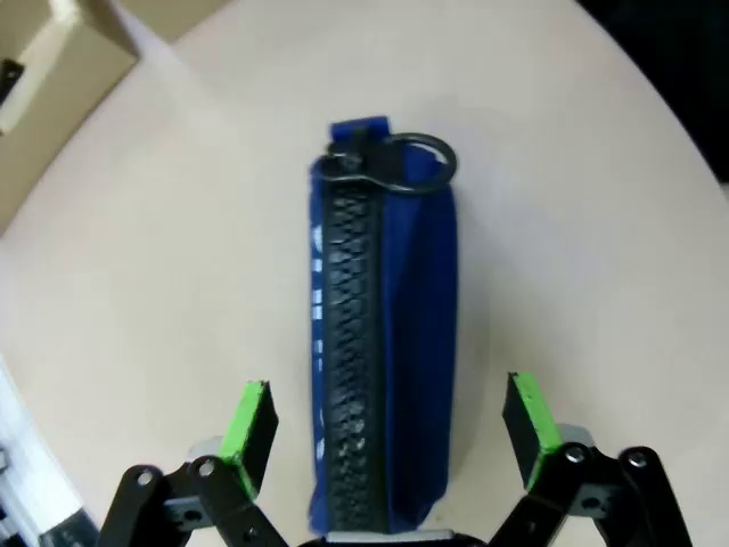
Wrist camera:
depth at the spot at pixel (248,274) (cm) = 26.1
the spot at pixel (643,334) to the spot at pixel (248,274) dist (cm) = 26.0
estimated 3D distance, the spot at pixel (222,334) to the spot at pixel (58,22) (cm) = 26.0
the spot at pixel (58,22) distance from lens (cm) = 19.2
